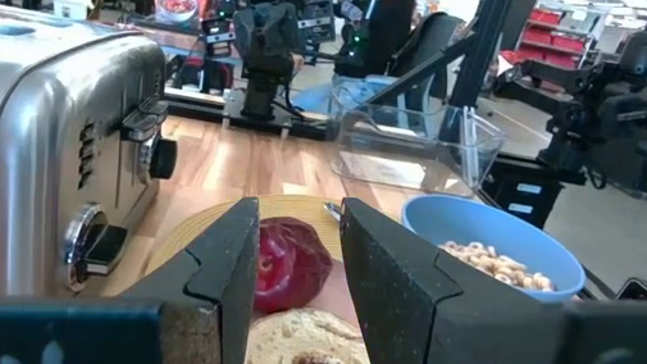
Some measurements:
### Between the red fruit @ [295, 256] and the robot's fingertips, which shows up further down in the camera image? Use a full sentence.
The red fruit @ [295, 256] is further down in the camera image.

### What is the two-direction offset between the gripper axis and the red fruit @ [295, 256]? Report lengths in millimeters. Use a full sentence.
The sideways and vertical offset from the gripper's axis to the red fruit @ [295, 256] is 9 mm to the right and 121 mm down.

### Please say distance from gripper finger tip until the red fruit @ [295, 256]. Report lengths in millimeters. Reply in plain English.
Straight-line range from the fingertips to the red fruit @ [295, 256]: 197 mm.

